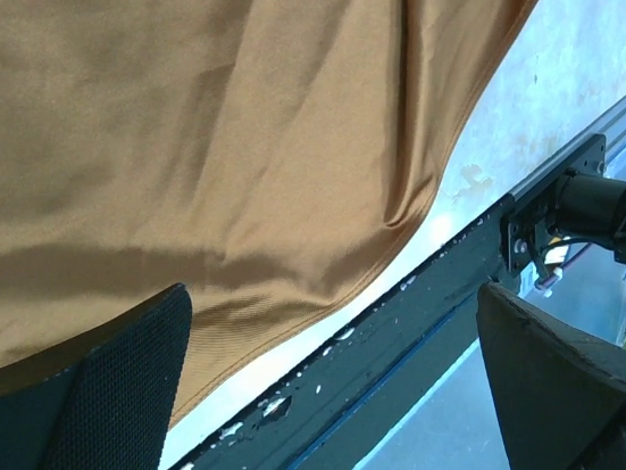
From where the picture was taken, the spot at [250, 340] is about 27 cm away.
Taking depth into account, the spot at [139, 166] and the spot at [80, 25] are 6 cm apart.
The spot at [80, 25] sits 17 cm from the camera.
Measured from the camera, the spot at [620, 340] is 82 cm away.
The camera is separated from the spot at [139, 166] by 20 cm.
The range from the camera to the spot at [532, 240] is 44 cm.
